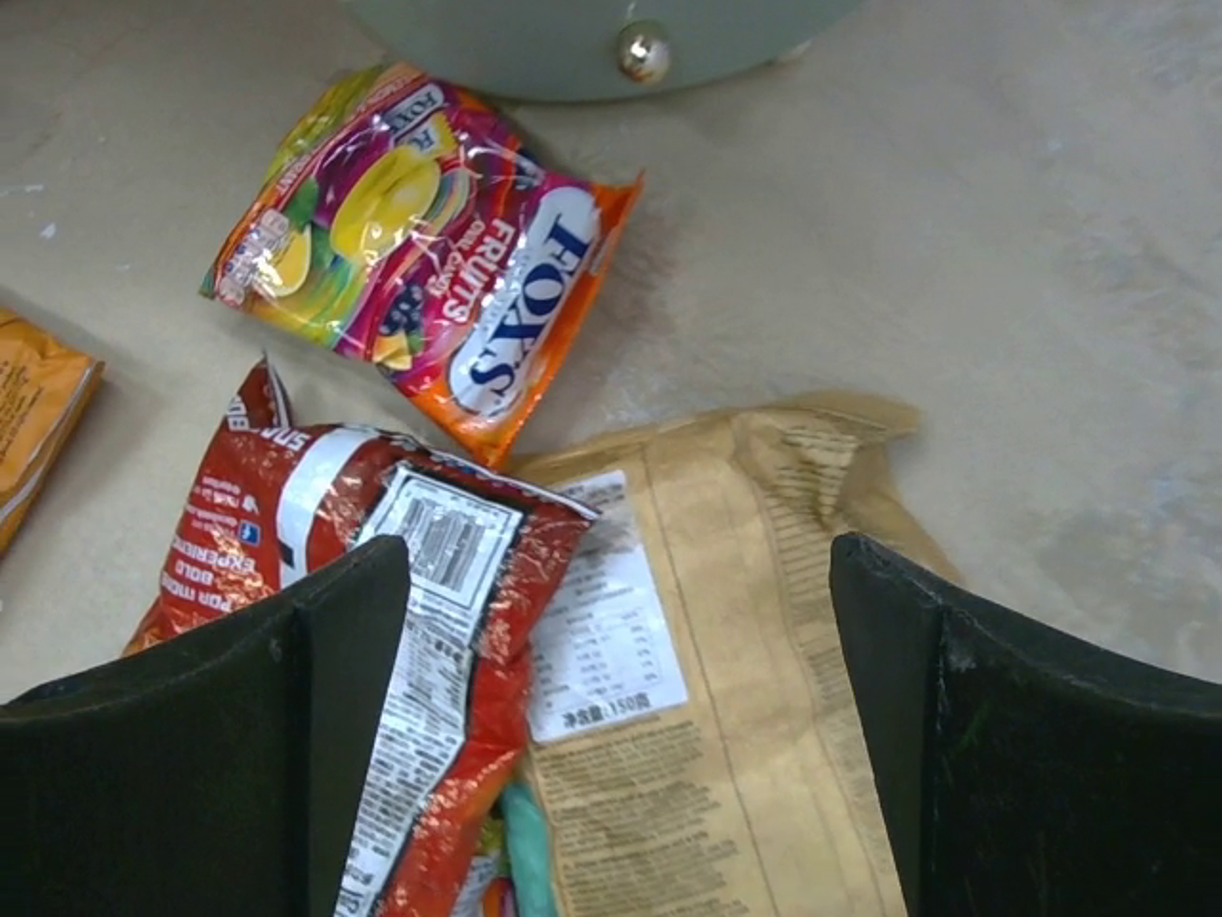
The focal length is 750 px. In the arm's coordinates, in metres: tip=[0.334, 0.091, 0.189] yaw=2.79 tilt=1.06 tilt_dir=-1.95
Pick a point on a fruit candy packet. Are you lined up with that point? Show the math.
Fruit candy packet: at (405, 237)
Going straight down, the gripper lands at: (608, 568)
Error right in the picture ~ -0.080 m
Error up in the picture ~ 0.130 m
Picture right, in the arm's axes = (cos(yaw), sin(yaw)) = (cos(2.79), sin(2.79)) = (-0.939, 0.344)
Picture up, in the arm's axes = (-sin(yaw), cos(yaw)) = (-0.344, -0.939)
Move = error right * picture right + error up * picture up = -0.080 * (-0.939, 0.344) + 0.130 * (-0.344, -0.939) = (0.030, -0.150) m
Goal = tip + move = (0.334, 0.091) + (0.030, -0.150) = (0.364, -0.059) m
Length of the move = sqrt(0.030**2 + (-0.150)**2) = 0.153 m
Lined up (within 0.02 m)? 0.153 >= 0.02, so no
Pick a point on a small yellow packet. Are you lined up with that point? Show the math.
Small yellow packet: at (48, 381)
Going straight down, the gripper lands at: (608, 568)
Error right in the picture ~ -0.225 m
Error up in the picture ~ 0.076 m
Picture right, in the arm's axes = (cos(yaw), sin(yaw)) = (cos(2.79), sin(2.79)) = (-0.939, 0.344)
Picture up, in the arm's axes = (-sin(yaw), cos(yaw)) = (-0.344, -0.939)
Move = error right * picture right + error up * picture up = -0.225 * (-0.939, 0.344) + 0.076 * (-0.344, -0.939) = (0.185, -0.149) m
Goal = tip + move = (0.334, 0.091) + (0.185, -0.149) = (0.519, -0.058) m
Length of the move = sqrt(0.185**2 + (-0.149)**2) = 0.238 m
Lined up (within 0.02 m)? 0.238 >= 0.02, so no
